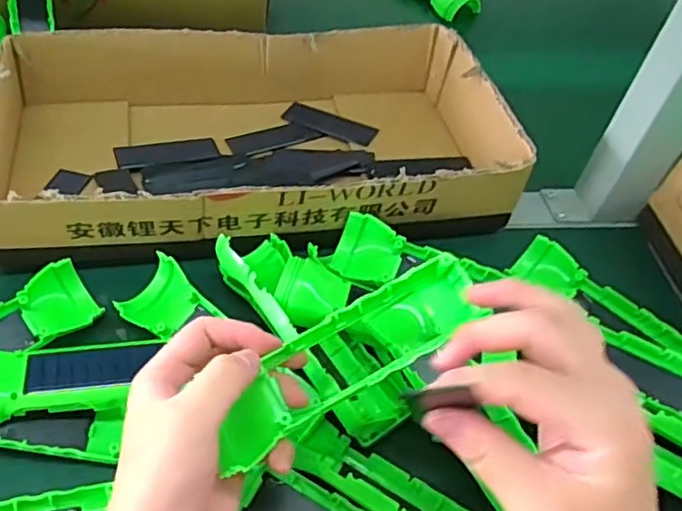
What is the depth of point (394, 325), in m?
0.31
